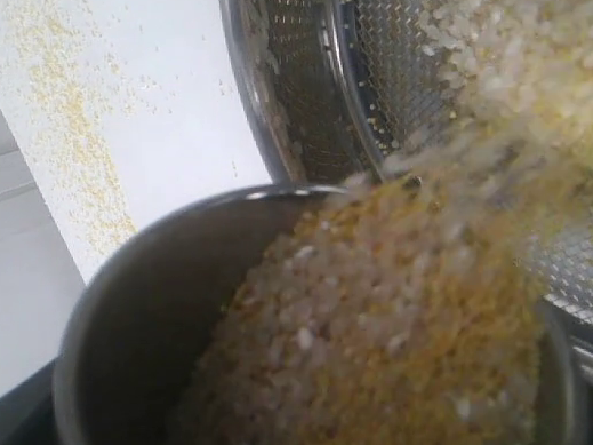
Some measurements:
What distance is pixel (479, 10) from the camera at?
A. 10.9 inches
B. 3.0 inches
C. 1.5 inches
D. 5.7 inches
D. 5.7 inches
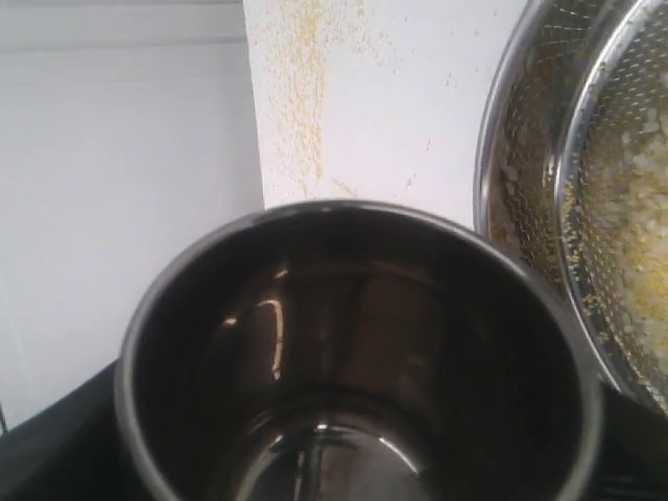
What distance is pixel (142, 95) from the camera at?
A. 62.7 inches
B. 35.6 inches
B. 35.6 inches
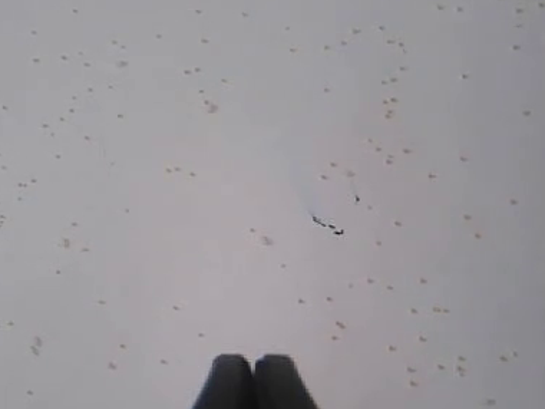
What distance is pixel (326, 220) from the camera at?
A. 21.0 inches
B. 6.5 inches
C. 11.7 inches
C. 11.7 inches
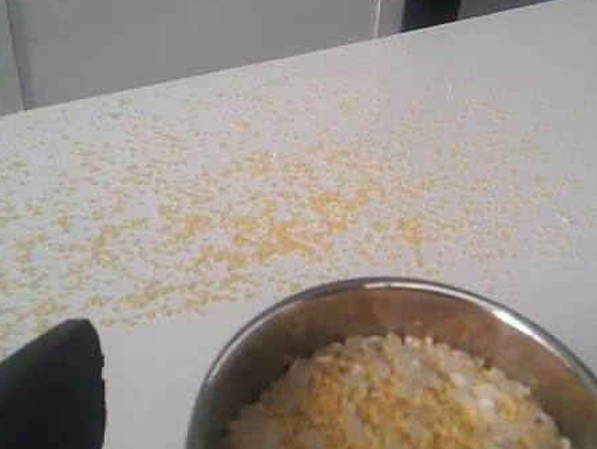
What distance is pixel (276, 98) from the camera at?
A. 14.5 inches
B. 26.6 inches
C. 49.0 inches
A. 14.5 inches
